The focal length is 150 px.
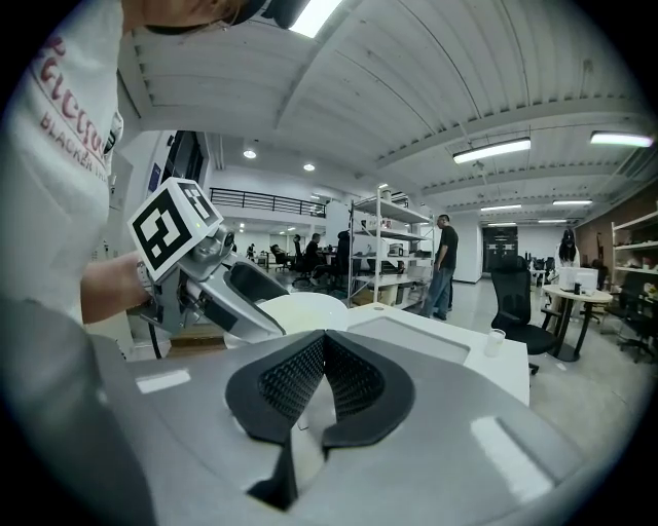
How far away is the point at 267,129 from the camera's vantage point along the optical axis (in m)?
1.274

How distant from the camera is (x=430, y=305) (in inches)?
68.52

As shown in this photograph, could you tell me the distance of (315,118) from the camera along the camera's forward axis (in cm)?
130.1

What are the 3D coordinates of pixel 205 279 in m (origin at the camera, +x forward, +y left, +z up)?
(0.110, 0.105, -0.017)

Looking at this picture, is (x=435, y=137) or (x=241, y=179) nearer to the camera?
(x=435, y=137)

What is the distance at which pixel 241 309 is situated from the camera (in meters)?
0.112

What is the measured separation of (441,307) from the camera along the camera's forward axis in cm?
174.8

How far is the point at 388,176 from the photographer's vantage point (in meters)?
2.269

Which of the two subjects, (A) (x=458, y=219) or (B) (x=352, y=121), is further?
(A) (x=458, y=219)

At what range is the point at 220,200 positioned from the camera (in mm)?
4790

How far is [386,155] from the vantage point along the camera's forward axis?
1.908 m

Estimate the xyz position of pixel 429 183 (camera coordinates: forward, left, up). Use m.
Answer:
(2.570, -1.963, 1.513)

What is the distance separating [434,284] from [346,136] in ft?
6.954

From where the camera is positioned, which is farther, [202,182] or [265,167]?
[265,167]

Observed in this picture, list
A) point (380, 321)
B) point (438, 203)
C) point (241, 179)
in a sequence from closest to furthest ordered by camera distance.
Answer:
point (380, 321) → point (438, 203) → point (241, 179)

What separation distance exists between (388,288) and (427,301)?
60.6 centimetres

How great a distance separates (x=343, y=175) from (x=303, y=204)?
6.764 feet

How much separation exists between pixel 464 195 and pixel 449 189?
2.968ft

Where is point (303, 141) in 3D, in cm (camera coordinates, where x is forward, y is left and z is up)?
(149.9, 29.3, 135.1)

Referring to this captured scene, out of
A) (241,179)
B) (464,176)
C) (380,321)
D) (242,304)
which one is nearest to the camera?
(242,304)

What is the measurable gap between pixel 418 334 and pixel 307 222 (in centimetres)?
648.9

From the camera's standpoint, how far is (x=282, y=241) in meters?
7.436

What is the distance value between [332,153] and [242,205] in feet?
15.965
